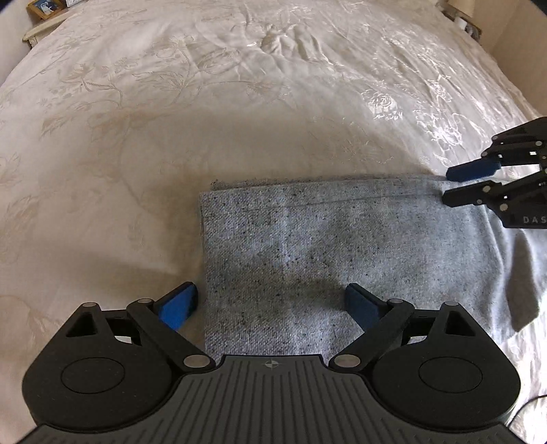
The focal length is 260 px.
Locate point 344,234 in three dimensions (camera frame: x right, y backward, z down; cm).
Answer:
(4.6, -15.5, 0.3)

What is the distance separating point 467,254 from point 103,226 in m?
0.275

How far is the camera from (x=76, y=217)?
0.135 m

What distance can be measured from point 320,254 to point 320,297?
26mm

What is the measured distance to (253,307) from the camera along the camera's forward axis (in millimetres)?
131

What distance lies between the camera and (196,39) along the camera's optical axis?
252 millimetres

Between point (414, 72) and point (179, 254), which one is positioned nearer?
point (179, 254)

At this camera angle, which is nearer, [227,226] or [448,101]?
[227,226]

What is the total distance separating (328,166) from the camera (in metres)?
0.182

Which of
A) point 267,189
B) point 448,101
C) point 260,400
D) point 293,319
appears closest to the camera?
point 260,400

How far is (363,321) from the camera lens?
0.109 meters

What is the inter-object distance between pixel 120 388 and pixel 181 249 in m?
0.099

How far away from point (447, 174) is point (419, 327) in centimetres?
18.3

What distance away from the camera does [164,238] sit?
0.458 feet

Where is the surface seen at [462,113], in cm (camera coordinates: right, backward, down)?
(30.3, -28.4, -18.4)

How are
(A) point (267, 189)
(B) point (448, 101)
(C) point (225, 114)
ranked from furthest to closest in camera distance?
(B) point (448, 101) > (C) point (225, 114) > (A) point (267, 189)

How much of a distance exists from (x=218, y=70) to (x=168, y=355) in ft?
0.852

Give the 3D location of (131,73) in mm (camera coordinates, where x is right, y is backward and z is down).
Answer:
(-154, -208, -172)

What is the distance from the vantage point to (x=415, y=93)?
272mm

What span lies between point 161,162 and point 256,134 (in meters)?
0.075

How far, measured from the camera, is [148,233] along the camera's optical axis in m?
0.139

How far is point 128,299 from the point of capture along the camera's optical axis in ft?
0.400

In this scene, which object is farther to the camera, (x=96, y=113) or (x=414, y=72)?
(x=414, y=72)
